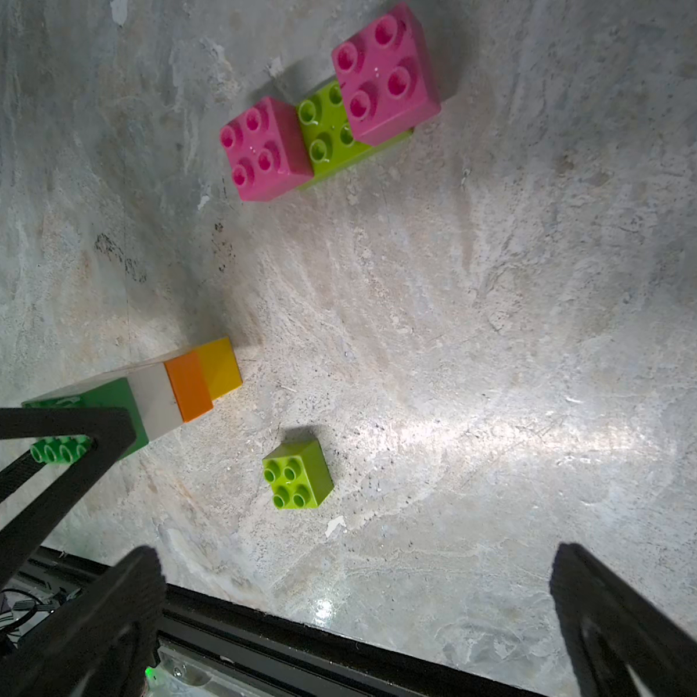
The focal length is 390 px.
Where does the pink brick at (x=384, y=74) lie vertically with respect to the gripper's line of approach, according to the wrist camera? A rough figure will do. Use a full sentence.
In end-effector coordinates, the vertical delta from the gripper's pointing axis to the pink brick at (x=384, y=74) is 11 centimetres up.
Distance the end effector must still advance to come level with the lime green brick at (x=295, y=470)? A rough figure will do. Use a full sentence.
The gripper's remaining advance to be level with the lime green brick at (x=295, y=470) is 11 centimetres.
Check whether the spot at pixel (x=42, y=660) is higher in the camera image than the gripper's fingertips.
No.
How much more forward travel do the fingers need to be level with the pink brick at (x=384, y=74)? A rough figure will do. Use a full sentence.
The remaining forward travel before the fingers are even with the pink brick at (x=384, y=74) is 11 centimetres.
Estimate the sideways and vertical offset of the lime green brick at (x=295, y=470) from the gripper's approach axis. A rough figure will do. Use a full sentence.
Aligning the claw with the lime green brick at (x=295, y=470) in gripper coordinates takes 3 centimetres left and 7 centimetres down.
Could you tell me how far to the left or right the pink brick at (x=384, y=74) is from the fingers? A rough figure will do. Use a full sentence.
The lateral move that lines the hand up with the pink brick at (x=384, y=74) is 1 centimetre to the right.
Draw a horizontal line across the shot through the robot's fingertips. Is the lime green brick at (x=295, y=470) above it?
Yes.
